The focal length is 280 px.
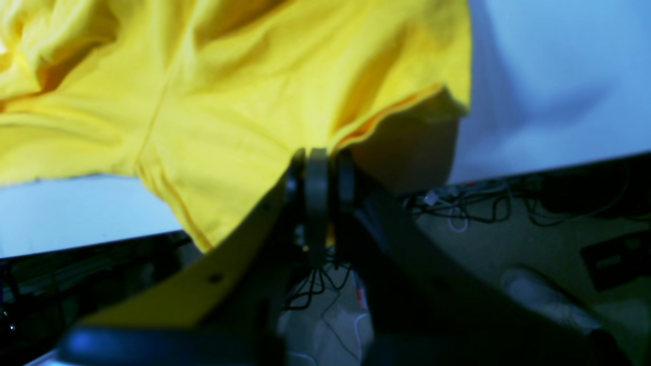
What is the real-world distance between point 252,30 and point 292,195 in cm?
10.6

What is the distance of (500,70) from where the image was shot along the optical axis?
11.3 centimetres

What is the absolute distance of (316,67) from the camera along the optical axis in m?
0.140

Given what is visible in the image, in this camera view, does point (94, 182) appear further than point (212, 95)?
Yes

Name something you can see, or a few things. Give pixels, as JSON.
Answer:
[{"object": "sleeve", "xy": [387, 114]}]

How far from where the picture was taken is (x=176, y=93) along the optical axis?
17.4 cm

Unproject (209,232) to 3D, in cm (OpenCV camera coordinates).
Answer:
(-7.2, 3.0, 17.2)

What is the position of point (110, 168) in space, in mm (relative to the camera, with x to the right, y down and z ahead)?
(-158, -11, 202)

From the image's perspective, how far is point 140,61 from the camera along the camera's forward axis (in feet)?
0.611

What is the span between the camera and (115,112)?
0.652ft

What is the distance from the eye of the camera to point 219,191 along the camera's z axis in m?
0.165

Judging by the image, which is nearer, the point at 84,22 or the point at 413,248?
the point at 413,248

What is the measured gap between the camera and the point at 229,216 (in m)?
0.166

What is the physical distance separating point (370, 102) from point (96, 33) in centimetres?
20.6

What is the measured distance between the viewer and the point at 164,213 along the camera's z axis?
21.2 centimetres

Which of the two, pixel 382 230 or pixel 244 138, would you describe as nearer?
pixel 382 230

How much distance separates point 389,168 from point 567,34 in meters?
0.082

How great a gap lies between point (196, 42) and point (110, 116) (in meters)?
0.100
